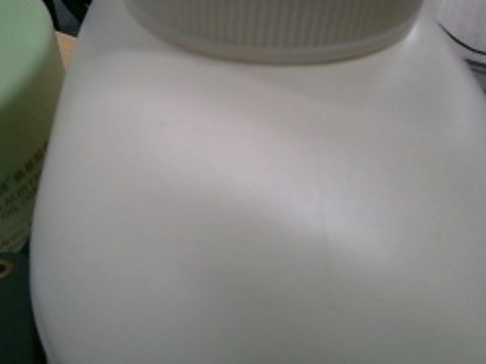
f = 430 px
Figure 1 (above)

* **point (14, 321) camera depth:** 6 centimetres.
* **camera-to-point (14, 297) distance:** 7 centimetres.
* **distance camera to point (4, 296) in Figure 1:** 7 centimetres.
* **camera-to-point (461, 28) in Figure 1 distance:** 161 centimetres.
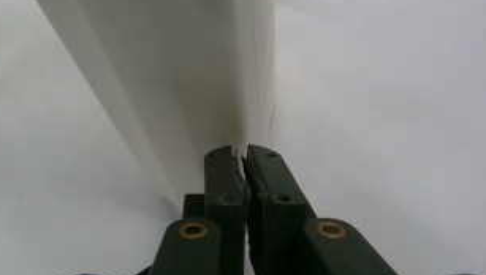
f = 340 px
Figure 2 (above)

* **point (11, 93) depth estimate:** 19 centimetres.
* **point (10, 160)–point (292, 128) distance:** 14 centimetres.
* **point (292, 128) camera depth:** 16 centimetres.
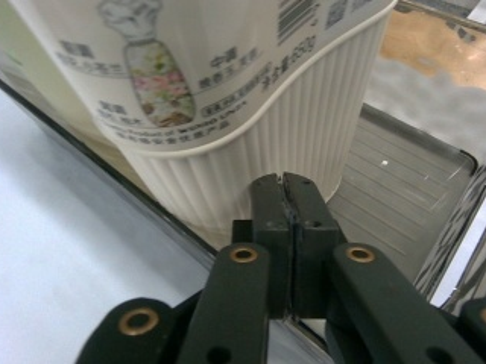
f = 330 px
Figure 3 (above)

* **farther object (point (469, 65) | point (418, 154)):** Point (418, 154).
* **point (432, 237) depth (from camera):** 18 centimetres.
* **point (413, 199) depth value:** 19 centimetres.
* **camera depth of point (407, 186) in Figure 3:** 19 centimetres.
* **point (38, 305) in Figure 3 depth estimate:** 18 centimetres.
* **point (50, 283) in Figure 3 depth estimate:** 18 centimetres.
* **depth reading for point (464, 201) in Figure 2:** 14 centimetres.
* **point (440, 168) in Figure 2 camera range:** 15 centimetres.
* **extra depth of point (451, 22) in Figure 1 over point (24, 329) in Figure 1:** 157 centimetres.
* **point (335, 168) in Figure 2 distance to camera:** 15 centimetres.
